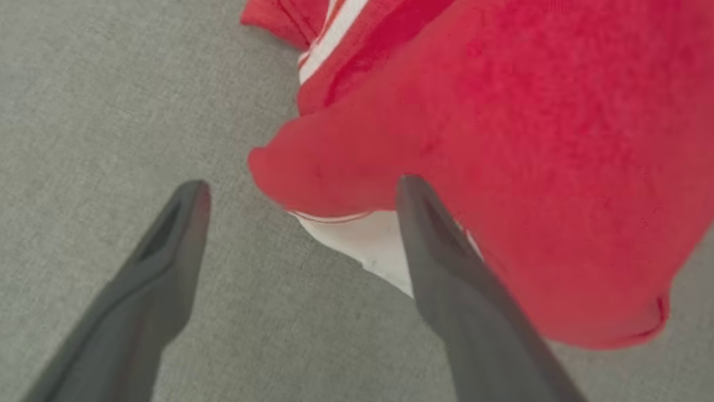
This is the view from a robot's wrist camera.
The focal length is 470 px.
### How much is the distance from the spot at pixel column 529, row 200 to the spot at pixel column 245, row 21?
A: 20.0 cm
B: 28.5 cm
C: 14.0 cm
C

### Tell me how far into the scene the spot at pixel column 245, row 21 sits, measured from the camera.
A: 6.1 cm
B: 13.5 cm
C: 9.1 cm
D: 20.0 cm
D

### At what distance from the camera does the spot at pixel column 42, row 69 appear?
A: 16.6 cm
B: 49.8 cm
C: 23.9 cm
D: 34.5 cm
C

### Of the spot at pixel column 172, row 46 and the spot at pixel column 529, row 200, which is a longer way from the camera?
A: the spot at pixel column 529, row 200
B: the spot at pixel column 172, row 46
B

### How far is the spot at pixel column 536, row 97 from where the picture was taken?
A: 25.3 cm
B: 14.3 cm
B

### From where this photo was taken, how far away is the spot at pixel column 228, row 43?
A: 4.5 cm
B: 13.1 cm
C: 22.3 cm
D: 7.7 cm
C

